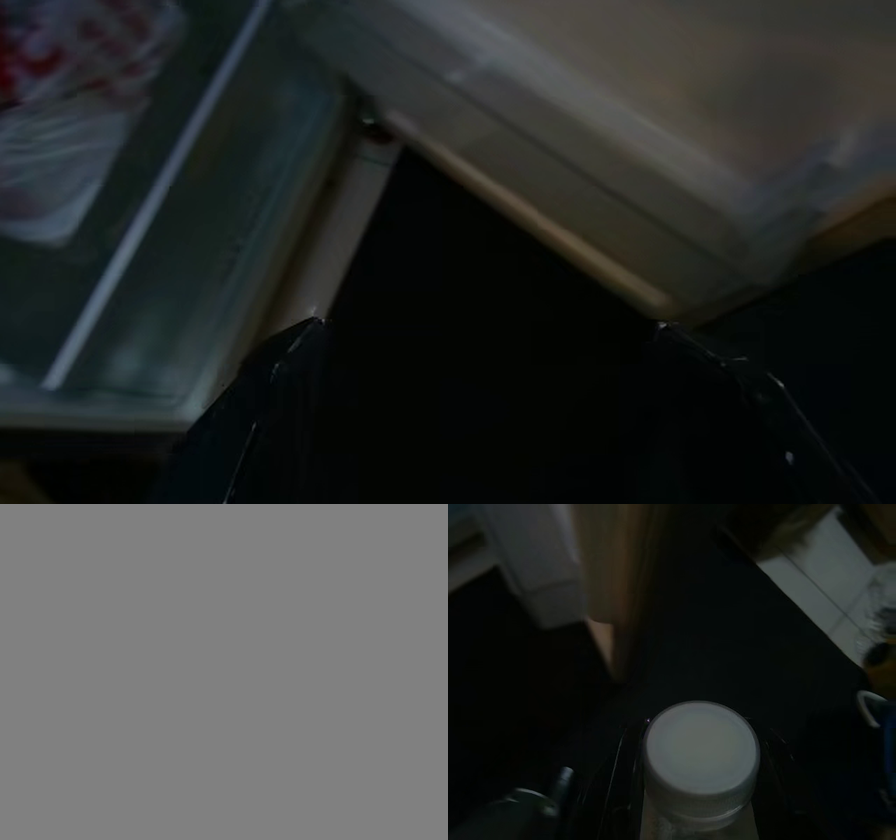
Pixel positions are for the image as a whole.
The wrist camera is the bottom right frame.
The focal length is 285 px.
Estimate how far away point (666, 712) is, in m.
0.09
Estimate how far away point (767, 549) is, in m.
0.85
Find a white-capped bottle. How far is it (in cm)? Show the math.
Position in the image: (702, 759)
Opposite edges: (644, 767), (758, 767)
Span in pixels = 758 - 644 = 114 px
Real span ≈ 3.1 cm
Depth = focal length × real span / span in pixels = 285 × 3.1 / 114 = 7.8 cm
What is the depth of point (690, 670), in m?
0.60
